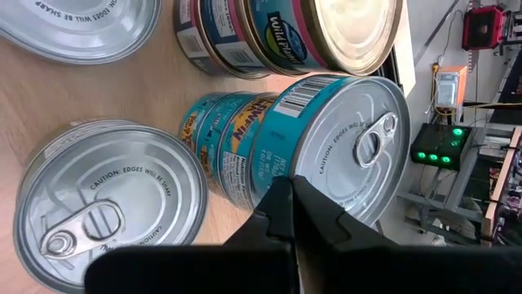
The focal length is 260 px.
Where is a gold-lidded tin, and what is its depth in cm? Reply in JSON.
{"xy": [312, 42], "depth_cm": 11.8}
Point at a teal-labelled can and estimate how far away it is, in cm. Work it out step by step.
Pixel: (236, 145)
Opposite edges: (231, 201), (253, 99)
Size in pixels = √((253 − 231)² + (201 − 99)²) = 104 px
Physical size ≈ 6.4 cm
Distance = focal length × physical size ÷ size in pixels = 260 × 6.4 ÷ 104 = 16.0 cm
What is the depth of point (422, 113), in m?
2.60
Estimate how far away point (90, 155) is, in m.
0.12
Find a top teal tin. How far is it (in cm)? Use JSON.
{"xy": [339, 145], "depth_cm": 12.0}
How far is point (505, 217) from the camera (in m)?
1.89
